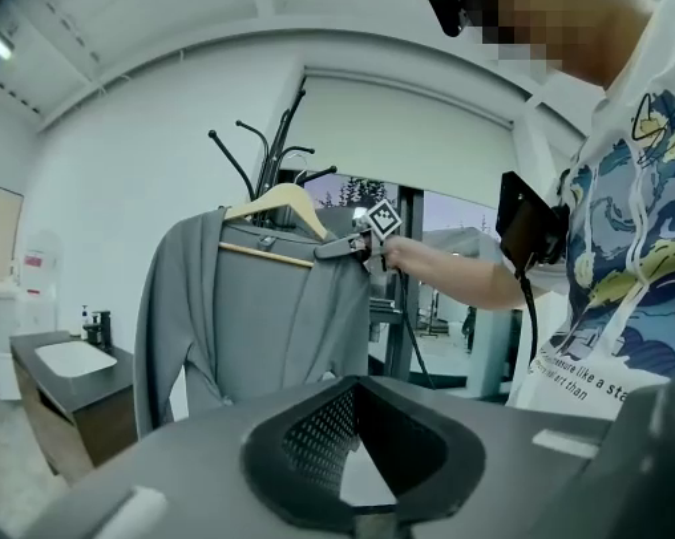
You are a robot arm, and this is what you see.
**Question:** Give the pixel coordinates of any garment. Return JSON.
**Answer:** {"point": [251, 316]}

